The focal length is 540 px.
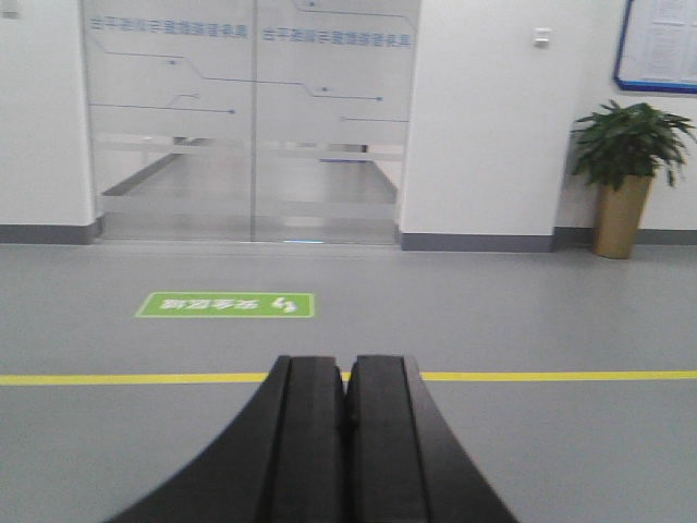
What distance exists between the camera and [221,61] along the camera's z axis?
115.90 inches

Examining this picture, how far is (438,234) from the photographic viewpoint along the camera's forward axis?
3270 mm

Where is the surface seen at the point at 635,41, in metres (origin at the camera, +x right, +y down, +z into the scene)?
(1.815, -1.192, 3.269)

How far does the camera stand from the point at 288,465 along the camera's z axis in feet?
0.325

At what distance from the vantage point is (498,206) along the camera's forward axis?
325.5 cm

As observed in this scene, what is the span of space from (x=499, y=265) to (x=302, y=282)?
1181 mm

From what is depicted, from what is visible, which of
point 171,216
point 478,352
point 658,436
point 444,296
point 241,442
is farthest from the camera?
point 171,216

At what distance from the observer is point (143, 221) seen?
3150 mm

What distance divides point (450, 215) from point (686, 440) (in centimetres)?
182.7

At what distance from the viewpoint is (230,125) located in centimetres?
303.8

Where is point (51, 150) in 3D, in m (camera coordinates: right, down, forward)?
(-1.534, -0.478, 2.937)

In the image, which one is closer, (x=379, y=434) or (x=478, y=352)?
(x=379, y=434)

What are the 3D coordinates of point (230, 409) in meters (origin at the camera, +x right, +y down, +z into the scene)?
(-0.321, 0.523, 1.658)

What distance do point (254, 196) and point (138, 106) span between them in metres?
0.794

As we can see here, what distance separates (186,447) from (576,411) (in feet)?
3.978

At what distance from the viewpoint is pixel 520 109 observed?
311.2cm

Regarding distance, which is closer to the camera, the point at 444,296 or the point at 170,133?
the point at 444,296

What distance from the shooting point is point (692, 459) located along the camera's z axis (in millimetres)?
1535

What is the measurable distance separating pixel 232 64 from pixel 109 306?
57.22 inches

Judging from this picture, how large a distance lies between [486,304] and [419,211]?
860 mm

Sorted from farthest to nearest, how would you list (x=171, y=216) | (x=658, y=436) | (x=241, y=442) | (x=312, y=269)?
(x=171, y=216)
(x=312, y=269)
(x=658, y=436)
(x=241, y=442)

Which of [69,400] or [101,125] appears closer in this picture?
[69,400]

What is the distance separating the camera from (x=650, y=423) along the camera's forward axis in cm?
169.7
